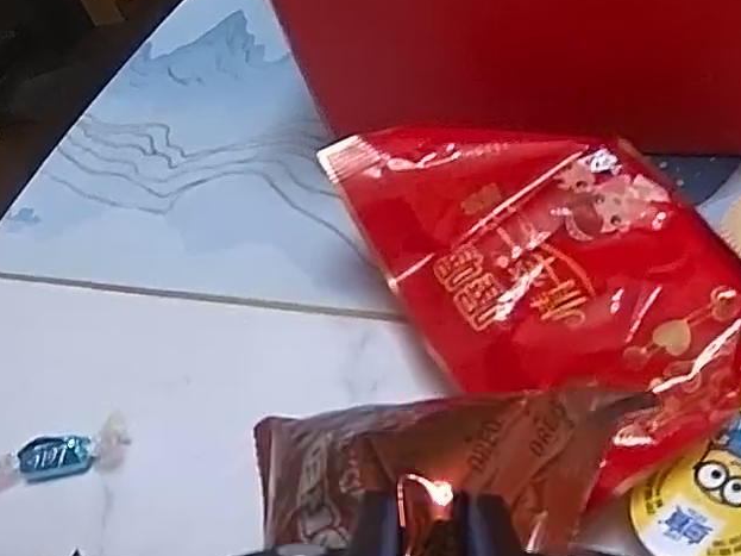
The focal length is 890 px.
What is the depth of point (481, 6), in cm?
32.3
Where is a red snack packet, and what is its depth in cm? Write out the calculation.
Pixel: (542, 262)
Edge pixels: (428, 346), (676, 199)
Span in pixels = √((676 - 428)² + (346 - 199)²) = 288 px
True span ≈ 10.2 cm
Depth = focal length × true span / span in pixels = 890 × 10.2 / 288 = 31.5 cm
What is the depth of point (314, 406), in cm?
33.0
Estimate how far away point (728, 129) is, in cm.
34.0
